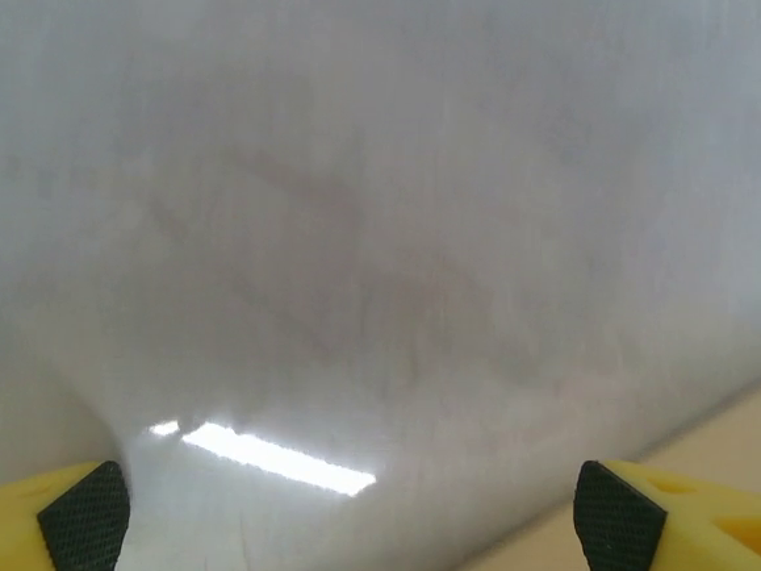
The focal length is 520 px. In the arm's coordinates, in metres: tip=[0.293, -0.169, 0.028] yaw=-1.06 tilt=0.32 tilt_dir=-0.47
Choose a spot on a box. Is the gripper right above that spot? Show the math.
Box: at (701, 447)
Spot straight below the gripper: (332, 452)
Gap right in the image ≈ 0.090 m
Gap up in the image ≈ -0.011 m
Image right, in the arm's axes = (cos(yaw), sin(yaw)) = (cos(-1.06), sin(-1.06)) = (0.489, -0.872)
Image up, in the arm's axes = (-sin(yaw), cos(yaw)) = (0.872, 0.489)
Move = gap right * image right + gap up * image up = 0.090 * (0.489, -0.872) + (-0.011) * (0.872, 0.489) = (0.034, -0.084) m
New position = tip + move = (0.293, -0.169) + (0.034, -0.084) = (0.327, -0.253) m
Distance to move = sqrt(0.034^2 + (-0.084)^2) = 0.091 m
Lined up (within 0.02 m)? 0.091 >= 0.02, so no
